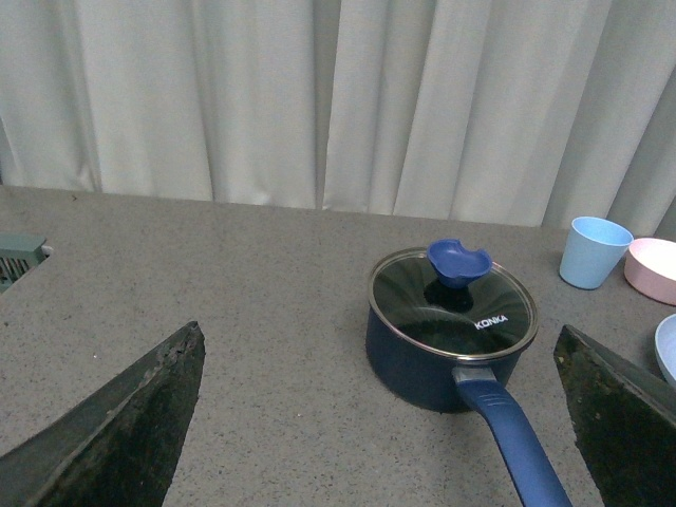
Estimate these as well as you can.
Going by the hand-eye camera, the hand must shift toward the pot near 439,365 down.
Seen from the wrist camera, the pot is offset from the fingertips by 3.1 inches right.
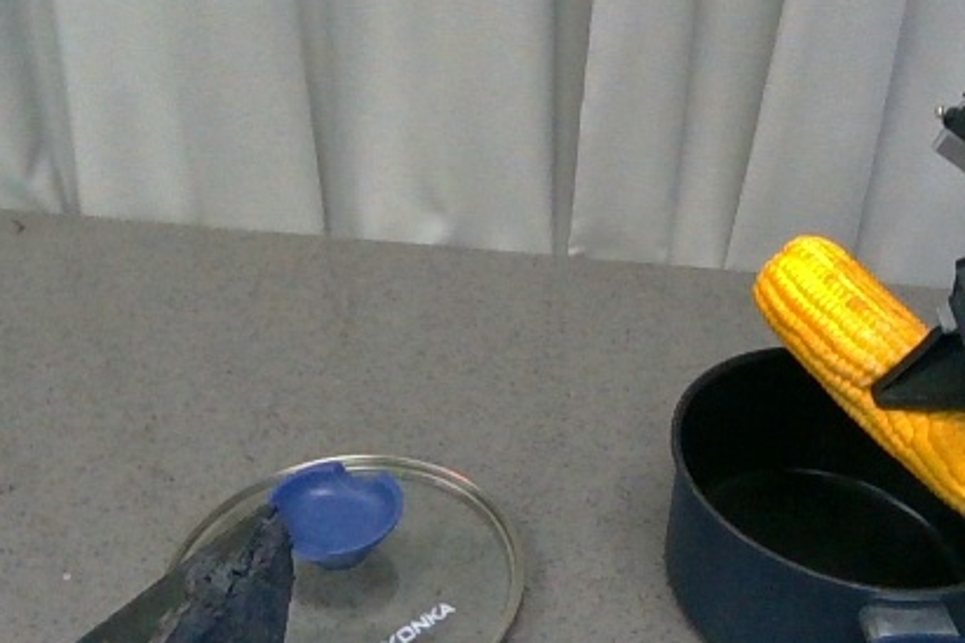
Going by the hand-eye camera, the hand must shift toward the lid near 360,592 down.
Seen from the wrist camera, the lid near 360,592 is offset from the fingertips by 4.7 inches left.
